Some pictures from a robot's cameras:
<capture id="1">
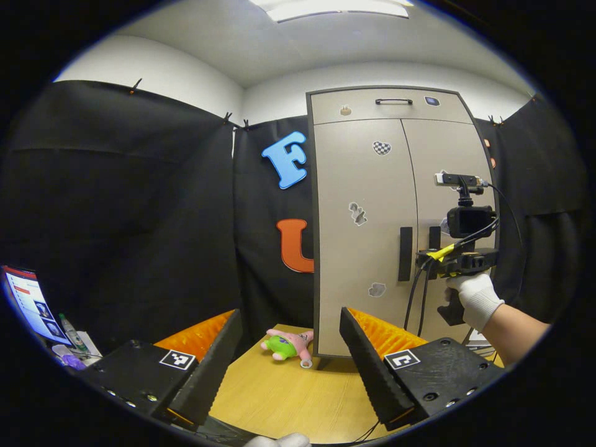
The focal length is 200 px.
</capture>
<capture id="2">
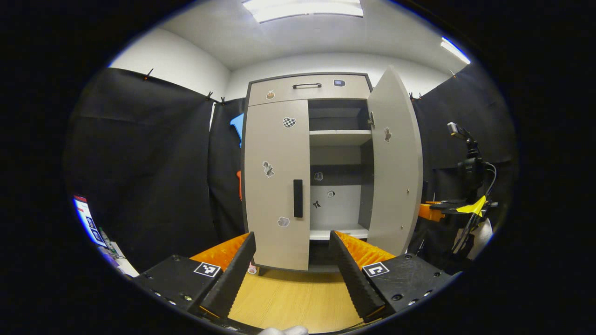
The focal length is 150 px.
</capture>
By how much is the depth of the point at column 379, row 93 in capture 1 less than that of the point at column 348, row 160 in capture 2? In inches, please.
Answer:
12.5
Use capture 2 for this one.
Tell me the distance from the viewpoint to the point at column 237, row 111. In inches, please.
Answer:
40.2
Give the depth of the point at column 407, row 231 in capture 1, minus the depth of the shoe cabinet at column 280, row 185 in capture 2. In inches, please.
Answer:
-3.3
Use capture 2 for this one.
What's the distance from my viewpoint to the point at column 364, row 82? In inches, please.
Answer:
17.7
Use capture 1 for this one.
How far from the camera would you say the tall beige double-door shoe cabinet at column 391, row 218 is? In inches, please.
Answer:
17.4
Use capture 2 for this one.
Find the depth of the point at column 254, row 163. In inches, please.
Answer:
20.5
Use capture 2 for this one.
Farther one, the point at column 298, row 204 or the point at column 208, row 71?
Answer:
point at column 208, row 71
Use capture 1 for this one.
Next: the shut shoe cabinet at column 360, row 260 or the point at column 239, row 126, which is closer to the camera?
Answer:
shut shoe cabinet at column 360, row 260
